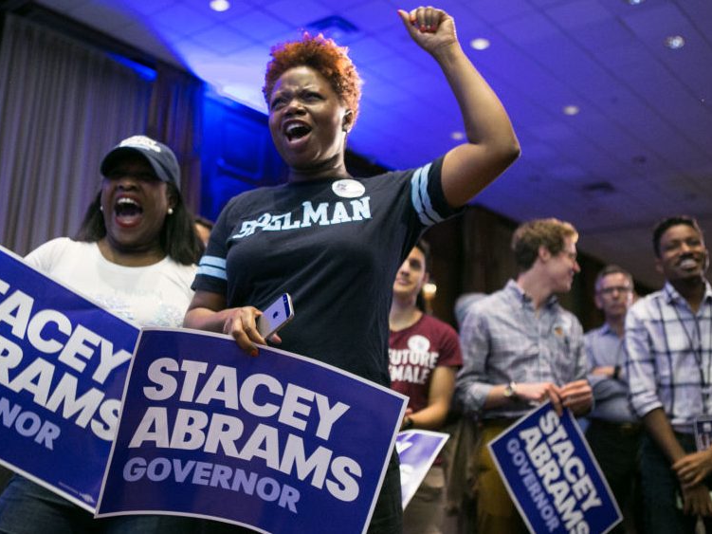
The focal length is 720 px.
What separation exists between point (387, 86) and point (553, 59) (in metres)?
1.55

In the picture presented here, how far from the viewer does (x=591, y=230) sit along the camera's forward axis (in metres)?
11.4

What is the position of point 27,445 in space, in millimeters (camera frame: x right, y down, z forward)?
(-634, 345, 1377)

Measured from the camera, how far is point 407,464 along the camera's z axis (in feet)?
7.02

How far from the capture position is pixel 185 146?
22.1 ft

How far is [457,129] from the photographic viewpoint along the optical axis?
313 inches

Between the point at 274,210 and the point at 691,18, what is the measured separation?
17.6ft

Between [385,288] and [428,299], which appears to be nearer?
[385,288]

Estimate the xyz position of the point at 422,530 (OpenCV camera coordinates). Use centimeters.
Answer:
(23, 94, 258)

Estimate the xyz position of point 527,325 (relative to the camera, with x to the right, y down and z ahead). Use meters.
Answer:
(0.68, 0.23, 2.89)

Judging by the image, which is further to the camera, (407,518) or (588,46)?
(588,46)

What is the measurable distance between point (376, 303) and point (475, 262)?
30.7 feet

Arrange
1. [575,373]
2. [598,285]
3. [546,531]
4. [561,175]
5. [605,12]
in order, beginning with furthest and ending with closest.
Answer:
1. [561,175]
2. [605,12]
3. [598,285]
4. [575,373]
5. [546,531]

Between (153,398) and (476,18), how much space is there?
5142 millimetres

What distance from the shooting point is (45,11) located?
589 cm

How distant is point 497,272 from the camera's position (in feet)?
35.5

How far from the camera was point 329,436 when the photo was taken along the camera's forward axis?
1.16 m

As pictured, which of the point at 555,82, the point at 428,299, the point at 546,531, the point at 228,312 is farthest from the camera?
the point at 555,82

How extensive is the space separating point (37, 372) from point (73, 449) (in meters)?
0.17

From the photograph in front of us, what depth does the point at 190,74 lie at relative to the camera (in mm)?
6936

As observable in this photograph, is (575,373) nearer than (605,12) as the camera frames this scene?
Yes

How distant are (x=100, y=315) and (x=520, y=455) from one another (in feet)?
4.98

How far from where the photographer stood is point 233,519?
3.86 feet
